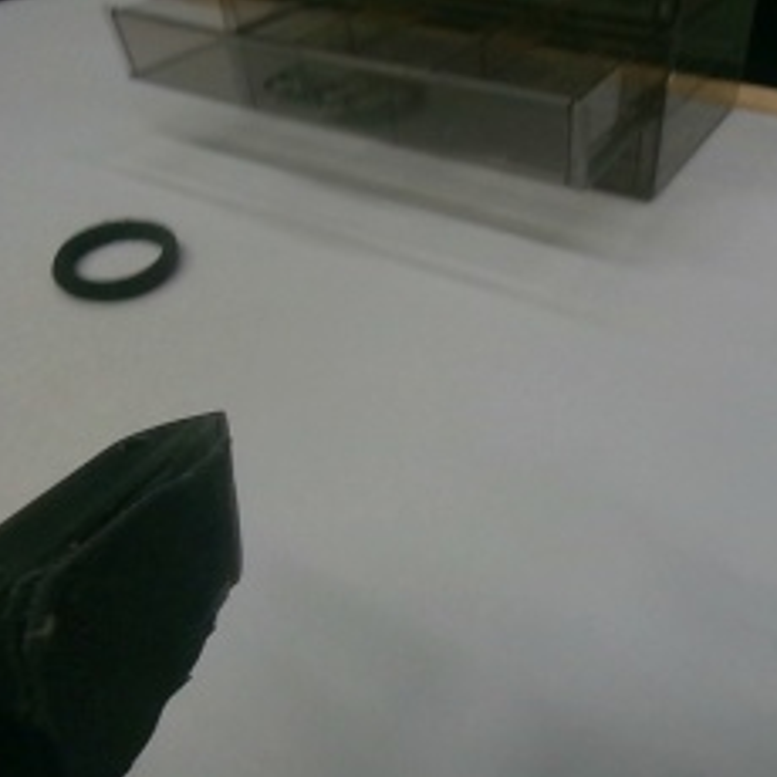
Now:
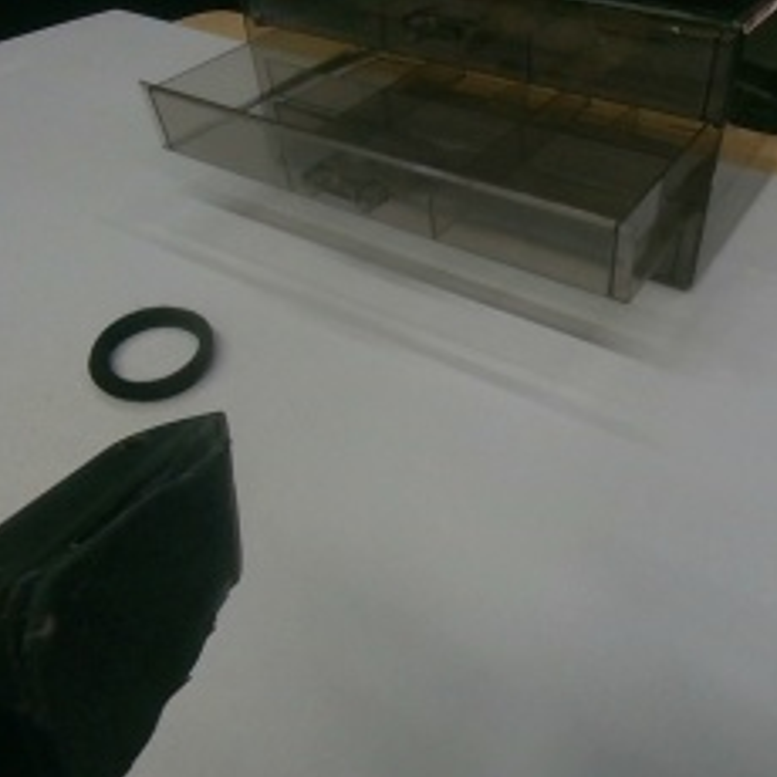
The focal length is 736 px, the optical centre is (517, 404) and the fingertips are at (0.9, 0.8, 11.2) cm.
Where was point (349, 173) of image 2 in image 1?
[312, 82]
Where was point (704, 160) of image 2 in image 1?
[660, 76]
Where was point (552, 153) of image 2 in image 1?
[511, 63]
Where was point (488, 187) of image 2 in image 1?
[445, 78]
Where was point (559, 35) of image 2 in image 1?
out of view
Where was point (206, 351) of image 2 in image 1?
[171, 257]
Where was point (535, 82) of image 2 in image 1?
[492, 4]
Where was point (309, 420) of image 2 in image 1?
[273, 314]
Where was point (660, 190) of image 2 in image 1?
[616, 88]
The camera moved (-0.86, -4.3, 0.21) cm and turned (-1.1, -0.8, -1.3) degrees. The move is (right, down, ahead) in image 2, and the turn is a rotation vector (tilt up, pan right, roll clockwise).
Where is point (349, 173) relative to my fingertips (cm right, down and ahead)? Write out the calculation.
In image 1: (312, 82)
Lens distortion: small
Corrected for the turn = (312, 82) rotated by (1.1, 0.8, 1.3) degrees = (329, 62)
Shift in y = 62 − 173 = -111 px
Pixels from centre = 62 − 404 = -342 px
Depth = (focal length × move down − pixels from centre × move ahead) / shift = (736 × (-4.3) − (-342) × 0.21) / (-111) = (-3164.8 − (-71.82)) / (-111) = -3092.98 / (-111) = 27.9 cm
Right of the camera = (x − centre x) × depth / focal length = (349 − 517) × 27.9 / 736 = -6.4 cm
Down from the camera = (y − centre y) × depth / focal length = (173 − 404) × 27.9 / 736 = -8.8 cm
From the fingertips = (right, down, depth) − fingertips = (-6.4, -8.8, 27.9) − (0.9, 0.8, 11.2) = (-7.3, -9.6, 16.7) cm
Between the fingers? no
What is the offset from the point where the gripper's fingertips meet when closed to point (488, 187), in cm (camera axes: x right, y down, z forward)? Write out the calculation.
In image 1: (445, 78)
Lens distortion: small
Corrected for the turn = (445, 78) rotated by (1.1, 0.8, 1.3) degrees = (462, 60)
Shift in y = 60 − 187 = -127 px
Pixels from centre = 60 − 404 = -344 px
Depth = (focal length × move down − pixels from centre × move ahead) / shift = (736 × (-4.3) − (-344) × 0.21) / (-127) = (-3164.8 − (-72.24)) / (-127) = -3092.56 / (-127) = 24.4 cm
Right of the camera = (x − centre x) × depth / focal length = (488 − 517) × 24.4 / 736 = -1.0 cm
Down from the camera = (y − centre y) × depth / focal length = (187 − 404) × 24.4 / 736 = -7.2 cm
From the fingertips = (right, down, depth) − fingertips = (-1.0, -7.2, 24.4) − (0.9, 0.8, 11.2) = (-1.9, -8.0, 13.2) cm
Between the fingers? no
